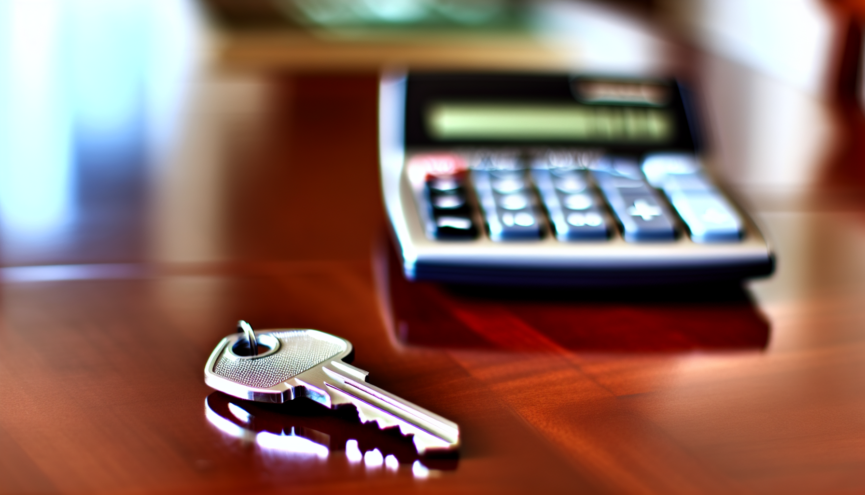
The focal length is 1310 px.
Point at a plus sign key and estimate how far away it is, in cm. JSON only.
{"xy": [633, 201], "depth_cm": 34.2}
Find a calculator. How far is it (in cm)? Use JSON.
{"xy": [555, 183], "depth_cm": 35.2}
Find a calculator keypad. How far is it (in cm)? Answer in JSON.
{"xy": [579, 200], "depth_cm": 34.2}
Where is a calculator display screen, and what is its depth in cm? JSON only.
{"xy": [547, 111], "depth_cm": 39.8}
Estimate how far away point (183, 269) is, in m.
0.337
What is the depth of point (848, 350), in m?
0.305
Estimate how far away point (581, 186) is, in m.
0.350
